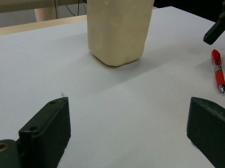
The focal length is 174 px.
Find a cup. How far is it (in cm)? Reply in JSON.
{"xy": [117, 30], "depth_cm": 24.8}
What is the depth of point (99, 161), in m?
0.177
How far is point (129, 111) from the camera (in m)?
0.232
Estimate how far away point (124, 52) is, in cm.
27.9
